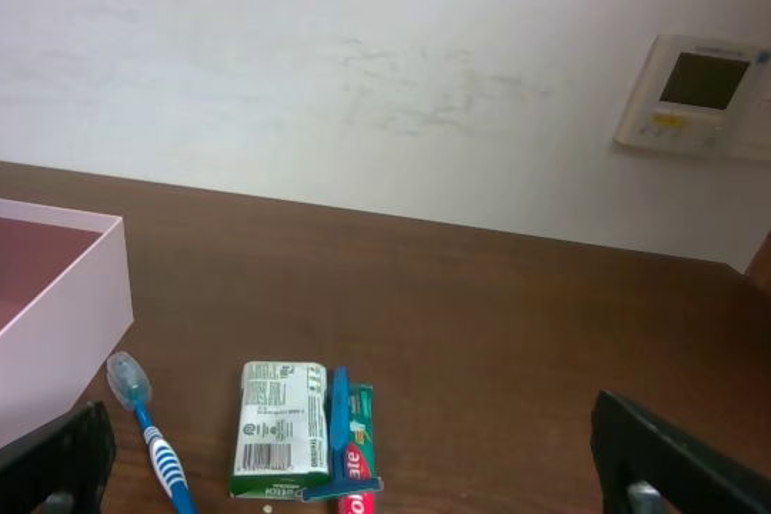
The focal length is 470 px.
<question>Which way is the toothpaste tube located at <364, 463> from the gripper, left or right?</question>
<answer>right</answer>
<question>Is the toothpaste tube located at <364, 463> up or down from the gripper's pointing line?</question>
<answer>down</answer>
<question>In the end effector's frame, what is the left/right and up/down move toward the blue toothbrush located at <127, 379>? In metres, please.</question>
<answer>0.13 metres to the left, 0.12 metres down</answer>
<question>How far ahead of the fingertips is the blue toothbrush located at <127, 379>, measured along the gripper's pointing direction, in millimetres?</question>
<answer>159 millimetres</answer>
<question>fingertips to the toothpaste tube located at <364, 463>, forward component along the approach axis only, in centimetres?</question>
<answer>11 centimetres</answer>
